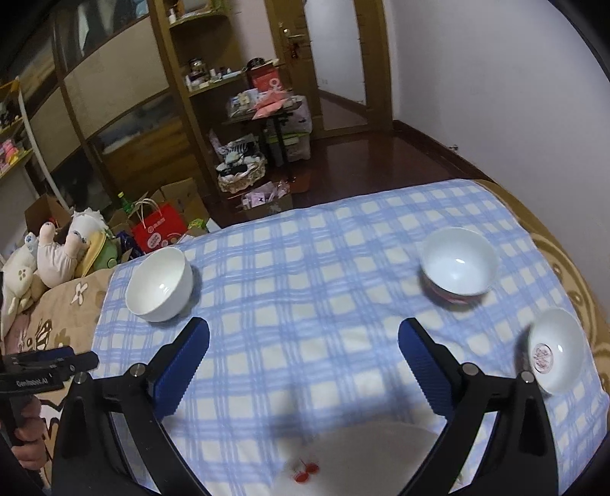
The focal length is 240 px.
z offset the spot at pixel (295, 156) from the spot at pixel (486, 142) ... 55.0 cm
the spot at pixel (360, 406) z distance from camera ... 20.4 cm
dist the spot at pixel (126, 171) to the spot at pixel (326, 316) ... 150.2 cm
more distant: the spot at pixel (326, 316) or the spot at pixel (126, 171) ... the spot at pixel (126, 171)
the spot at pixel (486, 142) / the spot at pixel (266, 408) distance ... 152.8 cm
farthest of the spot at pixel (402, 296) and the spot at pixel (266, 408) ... the spot at pixel (402, 296)
